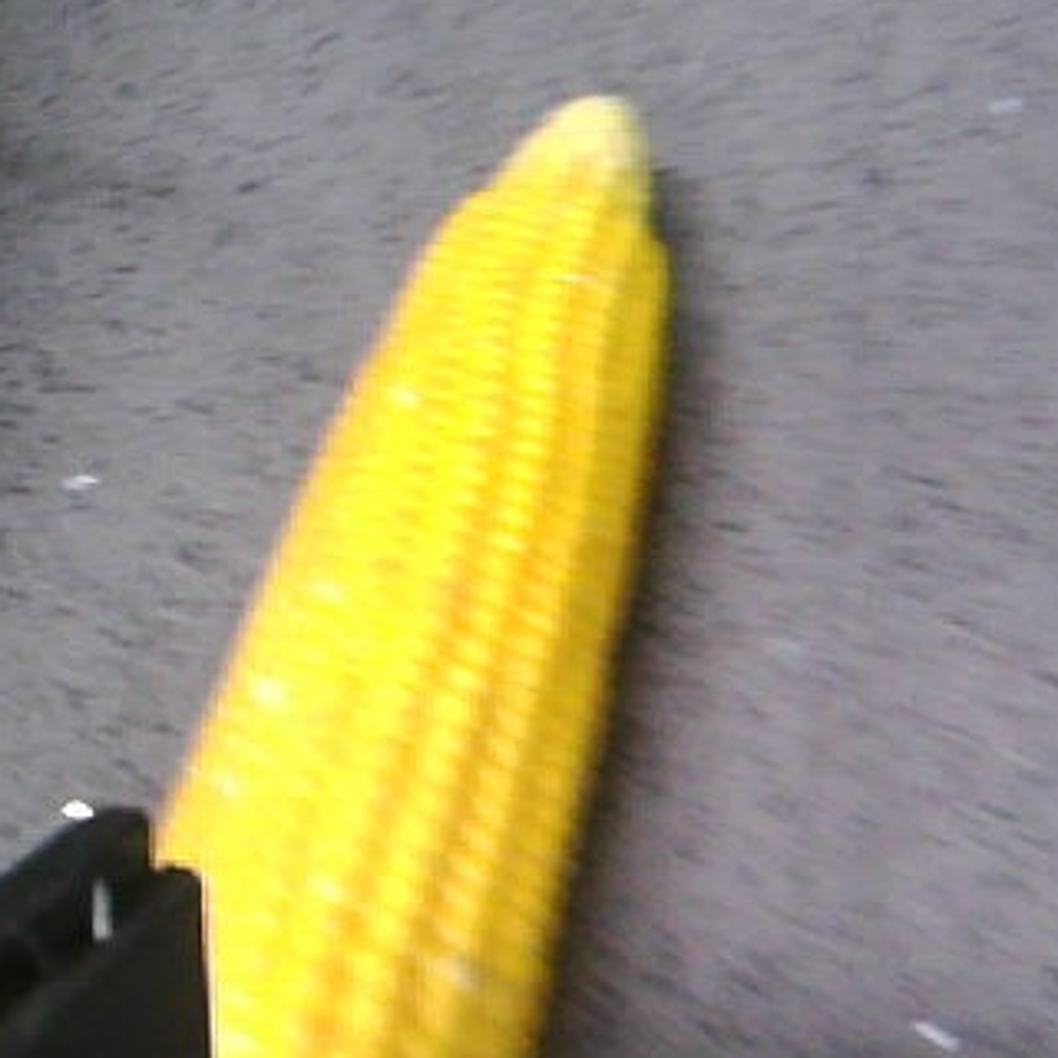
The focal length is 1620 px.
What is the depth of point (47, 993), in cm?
9.3
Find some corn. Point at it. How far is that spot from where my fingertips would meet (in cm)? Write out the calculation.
Where the fingertips would meet: at (736, 915), depth ~ 11.7 cm
Corn: at (378, 801), depth ~ 19.7 cm
Ahead = object depth - fingertip depth = 19.7 - 11.7 = 8.0 cm
Right of the fingertips ~ -4.1 cm
Down from the fingertips ~ 0.8 cm
Total distance = sqrt(ahead**2 + right**2 + down**2) = sqrt(8.0**2 + (-4.1)**2 + 0.8**2) = 9.0 cm
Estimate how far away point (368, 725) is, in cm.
20.2
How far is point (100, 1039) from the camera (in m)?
0.100
